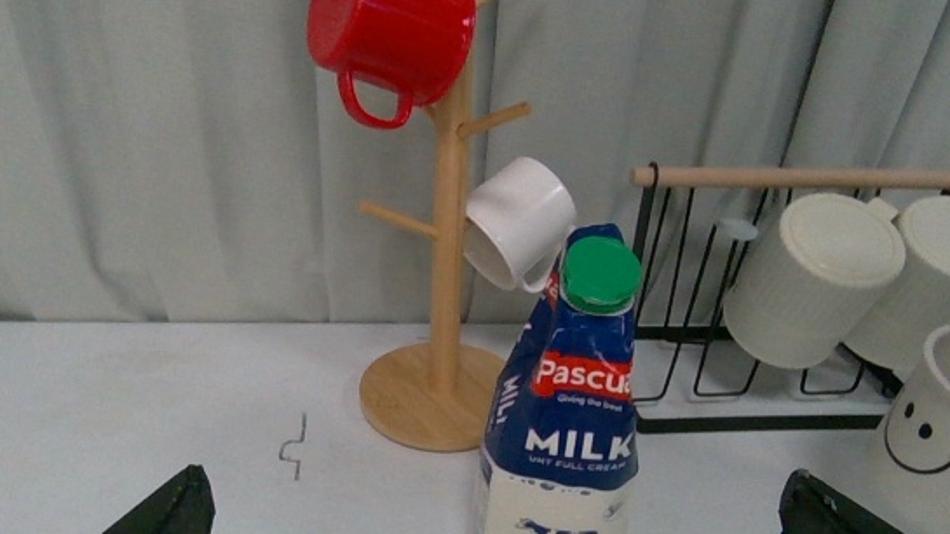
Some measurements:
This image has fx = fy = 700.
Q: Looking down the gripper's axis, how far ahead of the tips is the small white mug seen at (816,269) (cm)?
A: 29.6
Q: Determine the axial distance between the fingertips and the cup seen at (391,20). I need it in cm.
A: 29.9
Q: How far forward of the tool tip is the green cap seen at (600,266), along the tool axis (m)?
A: 0.173
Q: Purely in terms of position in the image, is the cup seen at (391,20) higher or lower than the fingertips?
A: higher
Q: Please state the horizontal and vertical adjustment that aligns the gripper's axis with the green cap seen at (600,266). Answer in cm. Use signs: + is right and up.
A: [6.3, -4.7]
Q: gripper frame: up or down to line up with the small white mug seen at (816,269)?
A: down
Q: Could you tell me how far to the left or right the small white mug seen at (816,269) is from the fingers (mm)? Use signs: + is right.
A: 228
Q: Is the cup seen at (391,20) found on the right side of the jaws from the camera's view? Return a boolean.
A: false
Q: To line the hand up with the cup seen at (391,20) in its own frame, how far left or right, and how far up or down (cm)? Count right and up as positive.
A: [-2.2, 2.9]
